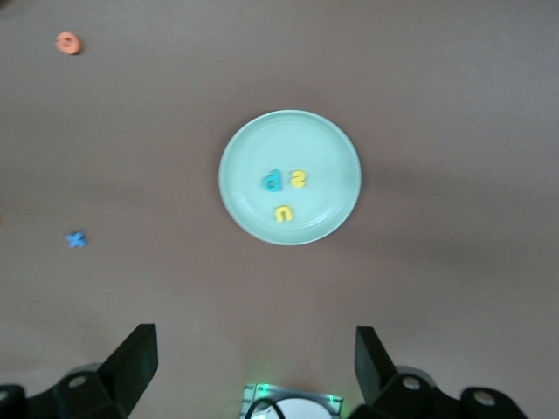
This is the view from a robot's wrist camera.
[INFO] lens-to-spot at pixel (341, 333) distance: 60.2 cm
[INFO] the spot at pixel (502, 188) to the spot at pixel (463, 253) straight line: 11.4 cm
[INFO] range the spot at pixel (87, 176) to the spot at pixel (420, 75): 50.5 cm
[INFO] camera range to the spot at pixel (355, 59): 44.1 cm
